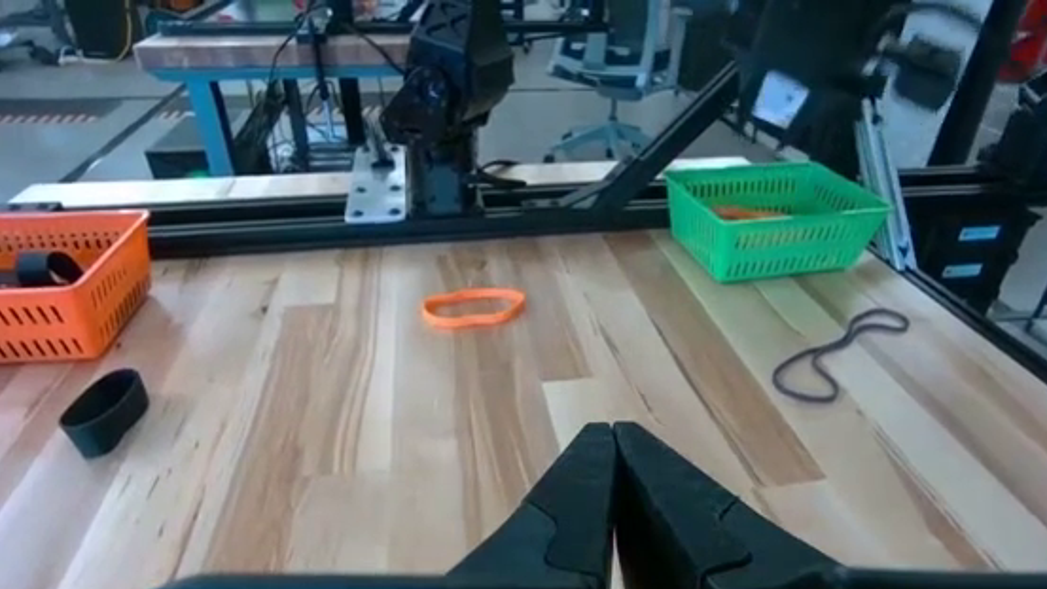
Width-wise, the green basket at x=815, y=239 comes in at 6.4 in.
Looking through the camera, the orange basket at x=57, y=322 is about 14.0 in away.
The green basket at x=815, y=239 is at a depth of 18.6 in.
